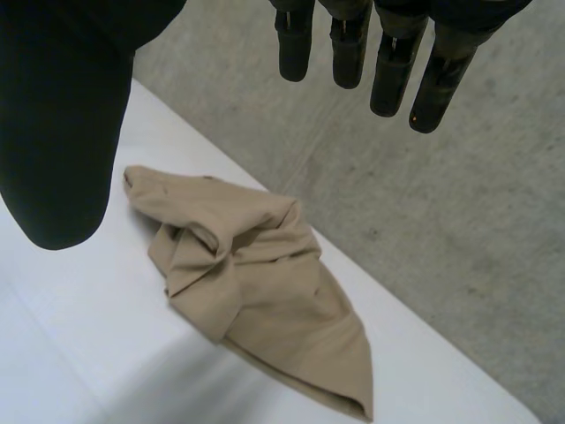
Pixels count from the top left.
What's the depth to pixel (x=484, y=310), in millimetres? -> Roughly 627 millimetres.
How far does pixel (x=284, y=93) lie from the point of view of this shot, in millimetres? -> 743 millimetres from the camera.
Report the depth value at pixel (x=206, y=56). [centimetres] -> Pixel (x=206, y=56) sits about 82.1 centimetres away.
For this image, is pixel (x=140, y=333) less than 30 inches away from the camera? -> yes
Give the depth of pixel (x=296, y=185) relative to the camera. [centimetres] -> Depth: 76.5 centimetres.
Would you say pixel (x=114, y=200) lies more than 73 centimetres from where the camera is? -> no
